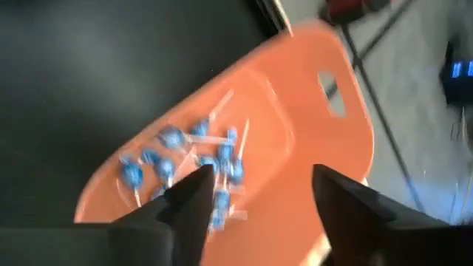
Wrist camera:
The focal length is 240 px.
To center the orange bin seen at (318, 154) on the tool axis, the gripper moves 9.5 centimetres to the right and 8.4 centimetres down.
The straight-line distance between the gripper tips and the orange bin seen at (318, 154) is 23.4 centimetres.
